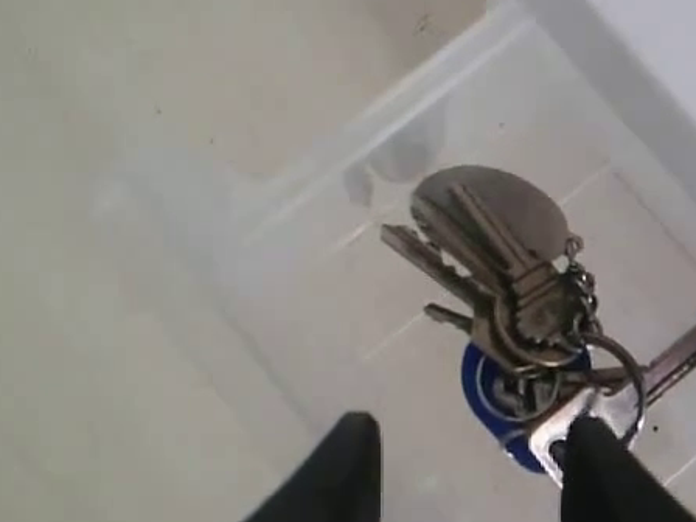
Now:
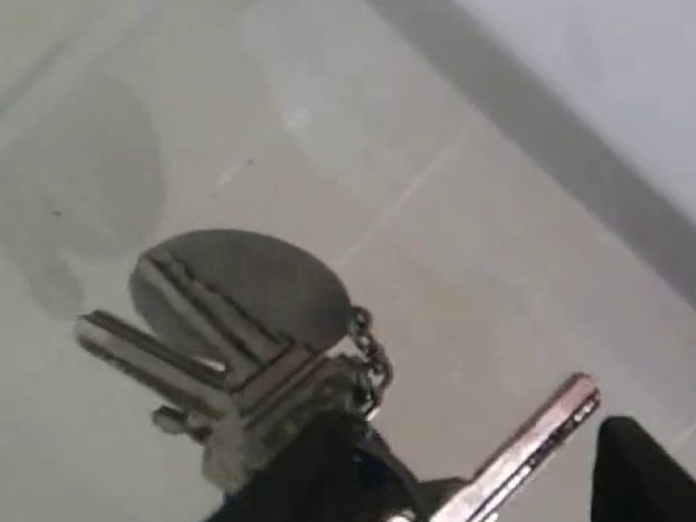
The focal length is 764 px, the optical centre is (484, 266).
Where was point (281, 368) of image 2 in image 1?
moved
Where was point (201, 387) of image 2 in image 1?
moved
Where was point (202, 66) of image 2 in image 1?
[300, 121]
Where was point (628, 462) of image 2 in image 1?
on the gripper
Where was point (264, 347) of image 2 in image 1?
moved
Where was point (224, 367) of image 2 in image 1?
moved
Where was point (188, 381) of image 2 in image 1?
moved
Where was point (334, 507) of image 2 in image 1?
on the gripper
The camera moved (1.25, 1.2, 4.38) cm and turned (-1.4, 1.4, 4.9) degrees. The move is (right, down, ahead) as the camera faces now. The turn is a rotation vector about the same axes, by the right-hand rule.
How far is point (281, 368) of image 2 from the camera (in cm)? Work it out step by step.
Same point in image 1: it moved, so can't triangulate
Depth by eye ~ 13.9 cm
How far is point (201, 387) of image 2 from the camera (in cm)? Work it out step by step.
Same point in image 1: it moved, so can't triangulate
Depth by eye ~ 13.8 cm
